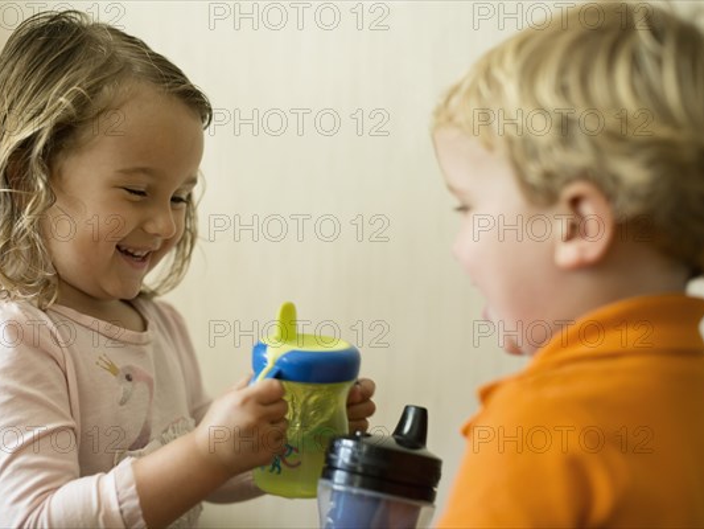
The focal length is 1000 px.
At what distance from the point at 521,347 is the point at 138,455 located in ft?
1.41

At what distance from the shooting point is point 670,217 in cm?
61

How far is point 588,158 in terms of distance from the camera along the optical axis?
605mm

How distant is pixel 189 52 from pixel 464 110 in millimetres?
666

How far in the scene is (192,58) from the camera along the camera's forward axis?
1252 millimetres

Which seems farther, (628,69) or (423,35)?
(423,35)

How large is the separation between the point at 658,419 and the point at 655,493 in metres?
0.04

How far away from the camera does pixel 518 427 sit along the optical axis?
0.58m

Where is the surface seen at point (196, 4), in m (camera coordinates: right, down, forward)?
(-0.19, -0.32, 1.25)

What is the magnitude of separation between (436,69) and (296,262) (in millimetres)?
290

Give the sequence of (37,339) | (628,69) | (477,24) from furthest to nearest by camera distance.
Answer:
(477,24) > (37,339) > (628,69)

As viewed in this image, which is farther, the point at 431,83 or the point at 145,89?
the point at 431,83

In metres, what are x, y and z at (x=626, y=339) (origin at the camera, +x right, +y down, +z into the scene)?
(0.17, 0.04, 0.61)

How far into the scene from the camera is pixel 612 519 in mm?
569

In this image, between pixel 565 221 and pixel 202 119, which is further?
pixel 202 119

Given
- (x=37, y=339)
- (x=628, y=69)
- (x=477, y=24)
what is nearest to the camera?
(x=628, y=69)

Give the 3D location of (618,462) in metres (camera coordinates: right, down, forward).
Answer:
(0.15, 0.11, 0.57)

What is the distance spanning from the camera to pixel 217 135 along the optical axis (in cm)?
125

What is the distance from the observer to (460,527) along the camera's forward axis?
0.58m

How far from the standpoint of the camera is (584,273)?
0.63 m

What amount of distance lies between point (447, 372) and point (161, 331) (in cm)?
36

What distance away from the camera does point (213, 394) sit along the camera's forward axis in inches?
50.2

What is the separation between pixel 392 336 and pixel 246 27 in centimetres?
42
